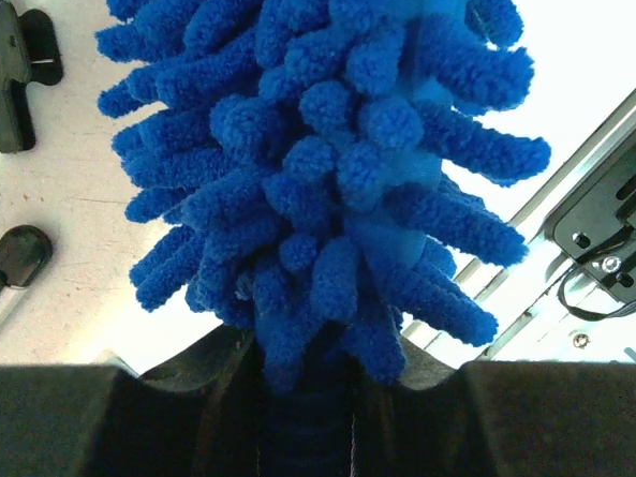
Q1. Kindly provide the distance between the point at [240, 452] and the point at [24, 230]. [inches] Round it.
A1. Measured in 3D, the distance from the point at [240, 452] to the point at [24, 230] is 9 inches.

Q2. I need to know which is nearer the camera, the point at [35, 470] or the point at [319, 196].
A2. In the depth comparison of the point at [35, 470] and the point at [319, 196], the closer one is the point at [35, 470].

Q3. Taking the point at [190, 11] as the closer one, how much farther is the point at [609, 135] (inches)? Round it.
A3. The depth offset of the point at [609, 135] relative to the point at [190, 11] is 5 inches.

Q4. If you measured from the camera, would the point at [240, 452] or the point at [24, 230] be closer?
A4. Depth-wise, of the point at [240, 452] and the point at [24, 230], the nearer is the point at [240, 452].

